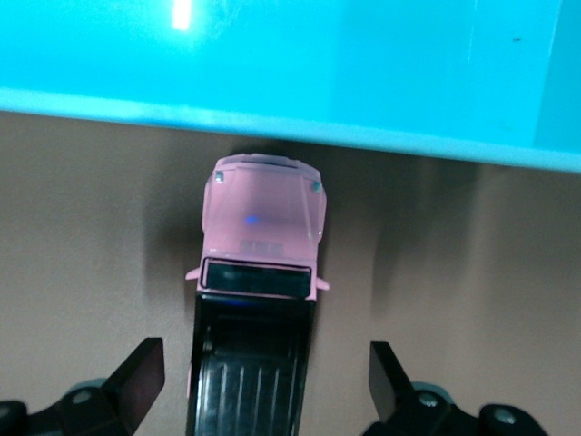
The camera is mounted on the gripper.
[request] Is the gap between the fingertips and the turquoise bin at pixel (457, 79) smaller than 20 in? (yes/no)
[reply] yes
